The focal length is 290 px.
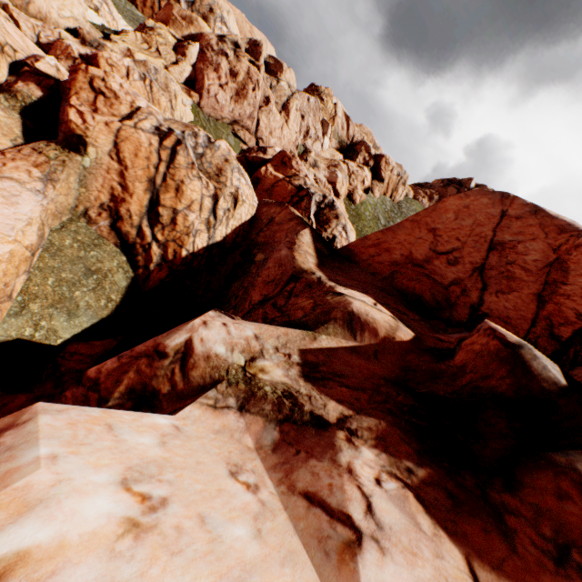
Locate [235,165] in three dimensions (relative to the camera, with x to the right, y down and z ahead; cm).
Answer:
(-362, -829, 1916)

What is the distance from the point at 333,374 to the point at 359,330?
2.45m

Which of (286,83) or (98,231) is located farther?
(286,83)

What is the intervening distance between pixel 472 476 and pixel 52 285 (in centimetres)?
1570

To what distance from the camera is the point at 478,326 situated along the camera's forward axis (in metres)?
10.2

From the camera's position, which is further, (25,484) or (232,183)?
(232,183)

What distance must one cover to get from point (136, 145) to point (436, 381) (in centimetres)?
1773

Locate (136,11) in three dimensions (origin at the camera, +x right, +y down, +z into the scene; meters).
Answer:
(-33.01, -59.88, 62.31)

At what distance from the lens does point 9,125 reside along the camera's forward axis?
13453 millimetres

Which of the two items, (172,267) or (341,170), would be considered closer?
(172,267)

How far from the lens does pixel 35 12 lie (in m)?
18.9

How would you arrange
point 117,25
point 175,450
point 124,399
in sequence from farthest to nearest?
point 117,25 > point 124,399 > point 175,450

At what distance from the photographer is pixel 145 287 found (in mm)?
15578

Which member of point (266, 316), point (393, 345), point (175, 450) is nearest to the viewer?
point (175, 450)

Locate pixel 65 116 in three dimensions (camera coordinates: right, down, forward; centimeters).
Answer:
(-1102, -852, 1424)

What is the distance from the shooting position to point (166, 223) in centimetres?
1602

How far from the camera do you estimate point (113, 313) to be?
540 inches

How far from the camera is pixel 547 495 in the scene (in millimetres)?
5875

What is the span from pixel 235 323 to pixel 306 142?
38133mm

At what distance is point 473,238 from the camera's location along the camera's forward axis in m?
19.5

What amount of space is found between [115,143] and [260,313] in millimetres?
11534

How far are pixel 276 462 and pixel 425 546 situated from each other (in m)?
2.97

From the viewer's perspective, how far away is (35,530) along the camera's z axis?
9.37 feet
